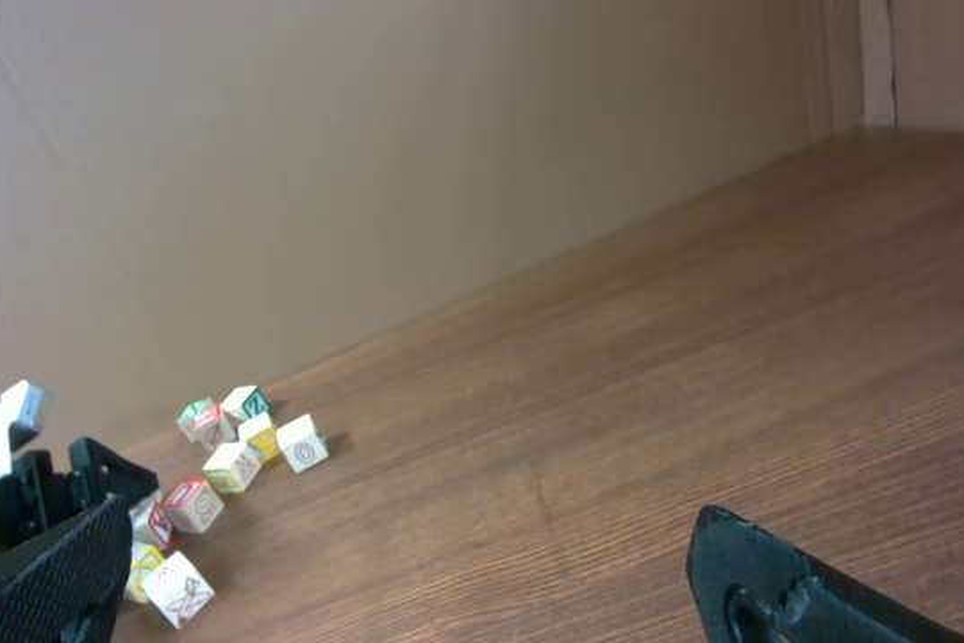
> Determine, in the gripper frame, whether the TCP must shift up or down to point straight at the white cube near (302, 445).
down
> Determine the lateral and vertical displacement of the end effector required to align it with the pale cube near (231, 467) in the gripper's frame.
left: 149 mm / down: 234 mm
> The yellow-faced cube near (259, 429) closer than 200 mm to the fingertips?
no
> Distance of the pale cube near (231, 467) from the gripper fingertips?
414 mm
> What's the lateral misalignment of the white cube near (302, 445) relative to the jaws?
left: 88 mm
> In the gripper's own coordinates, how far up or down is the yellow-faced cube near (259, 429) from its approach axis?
down: 221 mm
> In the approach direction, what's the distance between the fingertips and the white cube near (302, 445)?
307 mm
